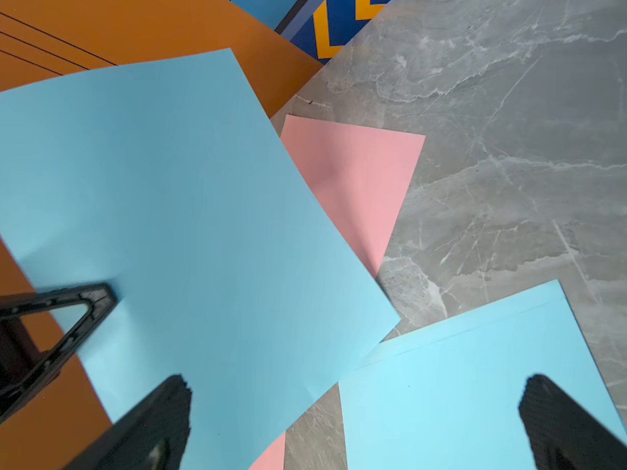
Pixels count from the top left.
Counting only the direction the gripper points, the pink paper at (x=354, y=163) is ahead of the jaw tips by 30.6 cm.
From the fingertips, the distance to the curled blue sheet at (x=135, y=179) comes to 24.5 cm.
Compared with the fingertips, the pink paper at (x=354, y=163) sits off to the side by 0.5 cm to the left.
